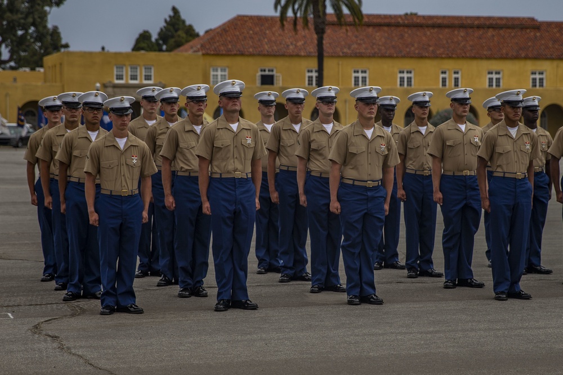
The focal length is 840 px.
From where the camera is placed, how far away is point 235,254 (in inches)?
346

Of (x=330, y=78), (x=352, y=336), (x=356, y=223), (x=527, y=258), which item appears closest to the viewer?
(x=352, y=336)

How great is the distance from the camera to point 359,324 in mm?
7906

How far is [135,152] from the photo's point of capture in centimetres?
862

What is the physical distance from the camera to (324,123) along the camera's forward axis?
10.2 m

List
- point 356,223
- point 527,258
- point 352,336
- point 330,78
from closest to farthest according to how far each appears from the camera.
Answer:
point 352,336 < point 356,223 < point 527,258 < point 330,78

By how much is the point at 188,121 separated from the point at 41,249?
477 centimetres

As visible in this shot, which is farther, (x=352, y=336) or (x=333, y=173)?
(x=333, y=173)

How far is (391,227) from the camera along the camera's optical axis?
11.8 meters

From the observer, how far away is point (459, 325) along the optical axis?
7820 mm

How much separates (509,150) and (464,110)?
3.64 feet

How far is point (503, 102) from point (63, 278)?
5.49 meters

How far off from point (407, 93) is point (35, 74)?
33.2 m

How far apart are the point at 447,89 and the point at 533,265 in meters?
53.7

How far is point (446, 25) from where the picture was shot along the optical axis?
69.0 m

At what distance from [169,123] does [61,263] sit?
7.52 feet

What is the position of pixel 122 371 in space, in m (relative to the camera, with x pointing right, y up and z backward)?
(-1.20, -1.39, -6.30)

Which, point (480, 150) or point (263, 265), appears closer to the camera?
point (480, 150)

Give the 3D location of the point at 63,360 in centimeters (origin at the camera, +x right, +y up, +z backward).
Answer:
(-173, -138, -663)

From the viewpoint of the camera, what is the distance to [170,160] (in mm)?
9812

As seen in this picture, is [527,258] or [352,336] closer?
[352,336]

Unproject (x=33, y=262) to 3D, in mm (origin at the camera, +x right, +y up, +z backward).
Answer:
(-3593, -1085, -12102)

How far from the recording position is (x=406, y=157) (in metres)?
11.4
